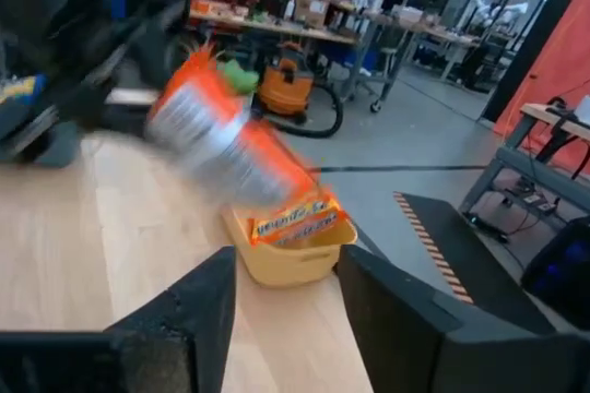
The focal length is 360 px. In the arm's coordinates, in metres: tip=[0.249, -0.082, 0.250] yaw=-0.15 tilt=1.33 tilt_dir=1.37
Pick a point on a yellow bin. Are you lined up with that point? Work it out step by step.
Yellow bin: at (281, 268)
Where the gripper would land if it went straight down: below the picture
Error right in the picture ≈ 0.071 m
Error up in the picture ≈ 0.219 m
Picture right, in the arm's axes = (cos(yaw), sin(yaw)) = (cos(-0.15), sin(-0.15)) = (0.989, -0.149)
Picture up, in the arm's axes = (-sin(yaw), cos(yaw)) = (0.149, 0.989)
Move = error right * picture right + error up * picture up = 0.071 * (0.989, -0.149) + 0.219 * (0.149, 0.989) = (0.103, 0.206) m
Target = tip + move = (0.249, -0.082) + (0.103, 0.206) = (0.352, 0.124) m
Length of the move = sqrt(0.103^2 + 0.206^2) = 0.230 m
Lined up (within 0.02 m)? 0.230 >= 0.02, so no
